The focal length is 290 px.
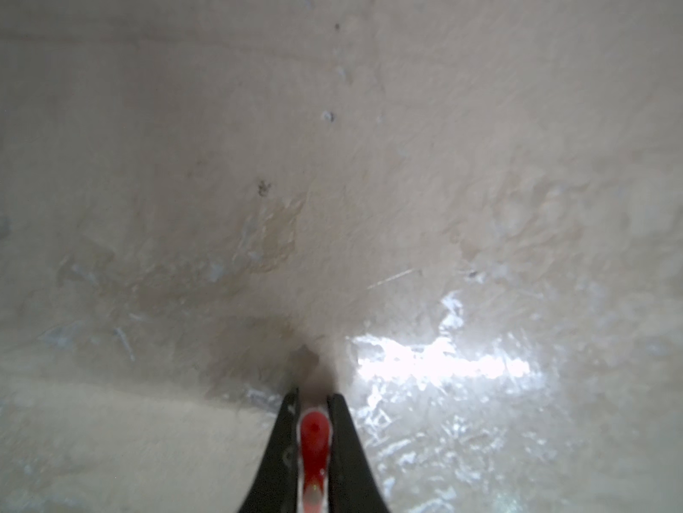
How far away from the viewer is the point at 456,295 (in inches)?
3.61

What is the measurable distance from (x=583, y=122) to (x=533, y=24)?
2.7 cm

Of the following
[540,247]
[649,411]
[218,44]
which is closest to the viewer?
[218,44]

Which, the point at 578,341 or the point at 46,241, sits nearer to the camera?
the point at 46,241

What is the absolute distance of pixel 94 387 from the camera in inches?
3.50

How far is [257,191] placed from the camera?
0.252 ft

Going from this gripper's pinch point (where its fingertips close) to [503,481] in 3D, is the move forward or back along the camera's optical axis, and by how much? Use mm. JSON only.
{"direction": "forward", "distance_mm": 21}

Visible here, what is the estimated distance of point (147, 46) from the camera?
2.53 inches

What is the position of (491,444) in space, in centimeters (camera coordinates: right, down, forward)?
(5.3, 6.3, 11.0)

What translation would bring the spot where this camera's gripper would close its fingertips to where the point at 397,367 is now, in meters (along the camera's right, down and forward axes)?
(0.028, -0.014, 0.002)

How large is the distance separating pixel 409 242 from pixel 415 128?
2.9 centimetres

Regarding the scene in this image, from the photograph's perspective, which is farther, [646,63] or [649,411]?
[649,411]

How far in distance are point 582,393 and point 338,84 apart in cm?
12.3

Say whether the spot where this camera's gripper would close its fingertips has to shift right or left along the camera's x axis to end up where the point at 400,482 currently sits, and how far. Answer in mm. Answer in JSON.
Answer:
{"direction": "right", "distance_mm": 31}

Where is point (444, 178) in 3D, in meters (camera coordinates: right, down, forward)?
(0.028, -0.020, 0.081)

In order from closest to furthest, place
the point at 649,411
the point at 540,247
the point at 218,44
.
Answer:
the point at 218,44, the point at 540,247, the point at 649,411

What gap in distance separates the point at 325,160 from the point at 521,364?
89 mm

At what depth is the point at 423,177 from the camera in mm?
80

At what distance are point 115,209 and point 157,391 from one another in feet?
0.19

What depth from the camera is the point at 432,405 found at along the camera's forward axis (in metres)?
0.10

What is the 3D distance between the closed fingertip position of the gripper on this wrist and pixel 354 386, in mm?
16

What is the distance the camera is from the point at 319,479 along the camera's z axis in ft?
0.21

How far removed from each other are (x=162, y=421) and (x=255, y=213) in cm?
7.6

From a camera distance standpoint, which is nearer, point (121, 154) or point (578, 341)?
point (121, 154)

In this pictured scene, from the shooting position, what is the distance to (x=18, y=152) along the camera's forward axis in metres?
0.07

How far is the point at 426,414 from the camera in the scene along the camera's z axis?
0.10 meters

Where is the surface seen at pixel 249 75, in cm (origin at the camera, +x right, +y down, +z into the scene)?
(-2.3, -4.2, 6.9)
